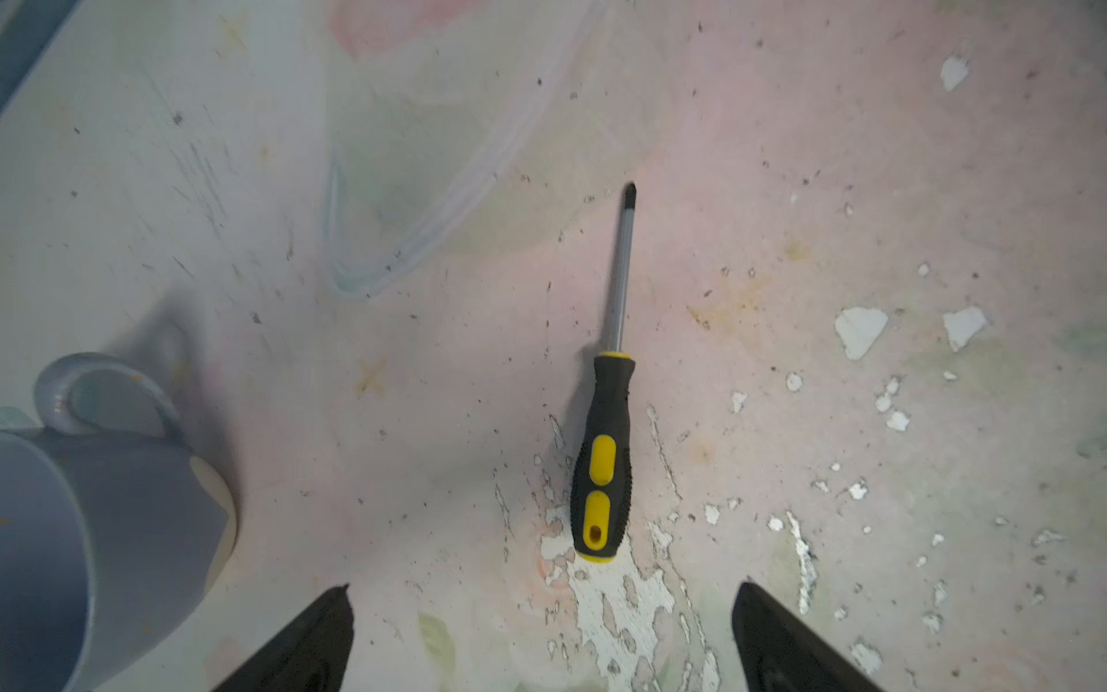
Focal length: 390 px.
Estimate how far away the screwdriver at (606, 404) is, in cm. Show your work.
Actual size ~ 14.0 cm
Edge pixels: (596, 561), (618, 227)
Size in the image = sqrt((618 - 596)**2 + (561 - 227)**2) = 335 px
Distance = focal length * actual size / size in the image = 390 * 14.0 / 335 = 16.3 cm
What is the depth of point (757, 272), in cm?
17.1
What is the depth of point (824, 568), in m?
0.16
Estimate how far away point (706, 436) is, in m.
0.17
